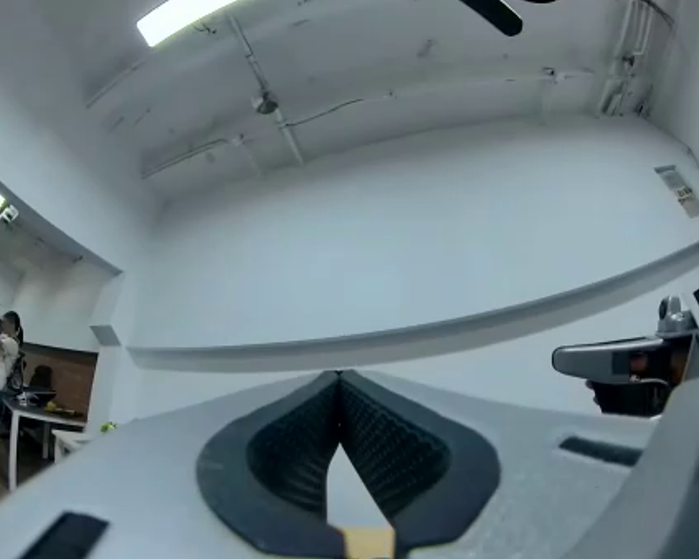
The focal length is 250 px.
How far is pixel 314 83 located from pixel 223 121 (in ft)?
3.005

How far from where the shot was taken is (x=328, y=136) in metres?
1.948

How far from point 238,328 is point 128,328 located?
1.234 meters

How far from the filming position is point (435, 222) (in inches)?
60.65

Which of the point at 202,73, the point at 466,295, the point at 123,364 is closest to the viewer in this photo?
the point at 466,295

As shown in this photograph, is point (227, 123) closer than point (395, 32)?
No

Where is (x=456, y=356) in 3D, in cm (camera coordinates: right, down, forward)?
(59.0, 43.1, 132.1)

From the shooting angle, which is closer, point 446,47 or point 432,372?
point 432,372

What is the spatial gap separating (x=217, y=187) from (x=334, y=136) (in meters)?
1.335

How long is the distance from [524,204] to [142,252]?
3326mm

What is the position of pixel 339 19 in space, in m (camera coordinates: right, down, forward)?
(-0.041, -1.901, 1.262)

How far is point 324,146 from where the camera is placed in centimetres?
203.4

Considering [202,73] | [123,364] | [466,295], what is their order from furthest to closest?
[123,364], [202,73], [466,295]

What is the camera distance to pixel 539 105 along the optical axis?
1.683 meters

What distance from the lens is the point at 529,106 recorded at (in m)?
1.710

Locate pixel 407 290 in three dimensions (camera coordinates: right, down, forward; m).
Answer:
(0.324, 0.063, 1.391)

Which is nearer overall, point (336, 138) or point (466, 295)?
point (466, 295)

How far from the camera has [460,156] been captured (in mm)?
1739

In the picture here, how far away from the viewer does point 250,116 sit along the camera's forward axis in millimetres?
1823

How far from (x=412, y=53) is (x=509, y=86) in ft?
2.927

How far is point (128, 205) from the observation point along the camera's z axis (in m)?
1.879

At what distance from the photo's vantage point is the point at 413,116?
182.9 cm

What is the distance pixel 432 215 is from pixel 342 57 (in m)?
1.458
